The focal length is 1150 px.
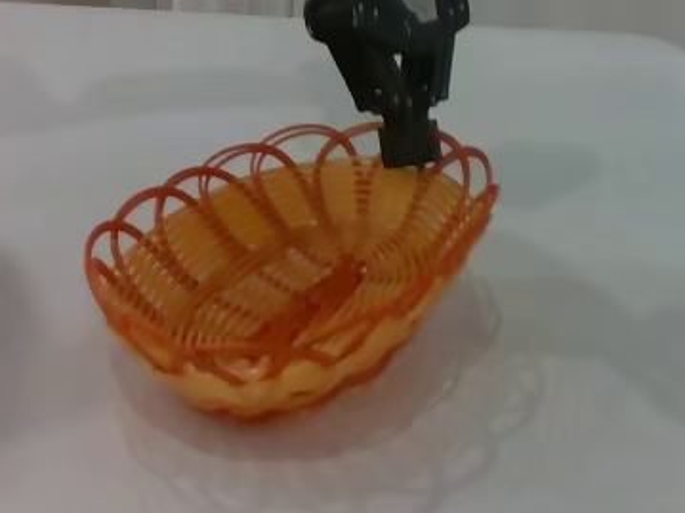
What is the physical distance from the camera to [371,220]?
19.36 inches

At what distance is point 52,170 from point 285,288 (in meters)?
0.166

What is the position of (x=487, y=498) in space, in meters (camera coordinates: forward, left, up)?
(0.382, -0.047, -0.079)

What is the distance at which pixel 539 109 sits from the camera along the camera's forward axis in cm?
74.3

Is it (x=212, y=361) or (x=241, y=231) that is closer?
(x=212, y=361)

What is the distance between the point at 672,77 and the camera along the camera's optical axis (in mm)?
843

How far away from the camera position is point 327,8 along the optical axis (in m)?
0.464

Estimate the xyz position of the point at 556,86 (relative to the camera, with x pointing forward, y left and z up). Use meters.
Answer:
(0.790, -0.148, 0.117)

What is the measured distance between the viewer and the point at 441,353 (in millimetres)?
459

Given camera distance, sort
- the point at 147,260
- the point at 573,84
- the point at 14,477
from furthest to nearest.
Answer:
1. the point at 573,84
2. the point at 147,260
3. the point at 14,477

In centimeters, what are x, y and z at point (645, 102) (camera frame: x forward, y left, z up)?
(78.2, -20.7, 10.6)

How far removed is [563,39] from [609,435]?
0.545m

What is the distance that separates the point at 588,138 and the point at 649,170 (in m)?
0.053

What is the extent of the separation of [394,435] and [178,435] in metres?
0.074

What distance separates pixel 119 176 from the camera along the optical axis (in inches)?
22.73

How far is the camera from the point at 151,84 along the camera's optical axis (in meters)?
0.702

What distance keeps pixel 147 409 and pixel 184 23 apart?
1.567 ft

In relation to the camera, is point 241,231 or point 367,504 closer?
point 367,504

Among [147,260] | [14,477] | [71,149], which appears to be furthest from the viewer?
[71,149]

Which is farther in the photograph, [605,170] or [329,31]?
[605,170]

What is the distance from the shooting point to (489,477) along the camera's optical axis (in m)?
0.392

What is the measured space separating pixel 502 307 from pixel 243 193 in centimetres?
12.2

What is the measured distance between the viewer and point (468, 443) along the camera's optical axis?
0.408 meters
